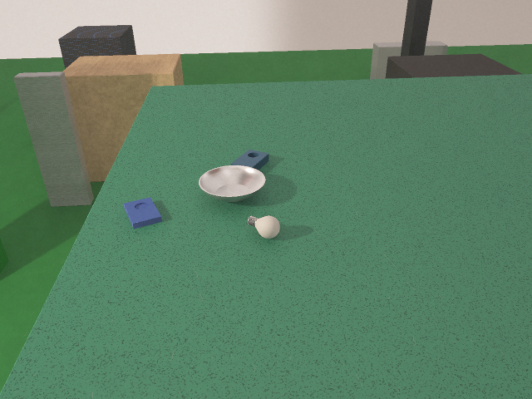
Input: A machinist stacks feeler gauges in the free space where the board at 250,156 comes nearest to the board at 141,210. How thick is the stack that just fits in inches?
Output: ~6in
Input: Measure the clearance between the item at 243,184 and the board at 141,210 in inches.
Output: ~3in
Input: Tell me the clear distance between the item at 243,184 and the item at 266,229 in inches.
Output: ~2in
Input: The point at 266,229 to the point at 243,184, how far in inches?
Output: ~7in
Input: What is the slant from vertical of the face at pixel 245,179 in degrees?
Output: ~52 degrees
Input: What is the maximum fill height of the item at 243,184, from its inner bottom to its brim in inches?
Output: ~1in
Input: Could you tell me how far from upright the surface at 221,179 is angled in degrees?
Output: ~52 degrees
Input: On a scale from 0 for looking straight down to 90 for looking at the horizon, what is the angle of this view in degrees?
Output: ~59 degrees
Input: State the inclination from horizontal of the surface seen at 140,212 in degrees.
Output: ~5 degrees
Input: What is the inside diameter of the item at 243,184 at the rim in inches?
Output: ~4in
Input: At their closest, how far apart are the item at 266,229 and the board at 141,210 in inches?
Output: ~5in
